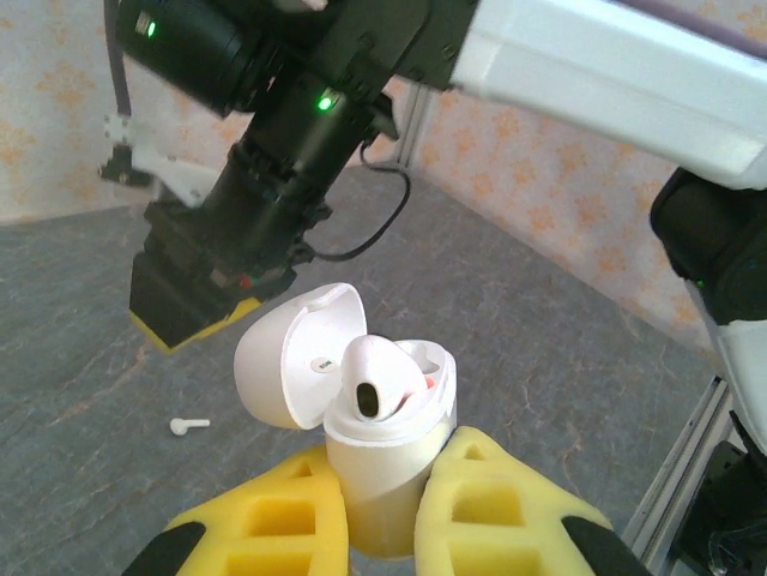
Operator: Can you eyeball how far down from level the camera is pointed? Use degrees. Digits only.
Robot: 36
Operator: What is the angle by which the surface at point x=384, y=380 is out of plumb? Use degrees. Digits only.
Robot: 47
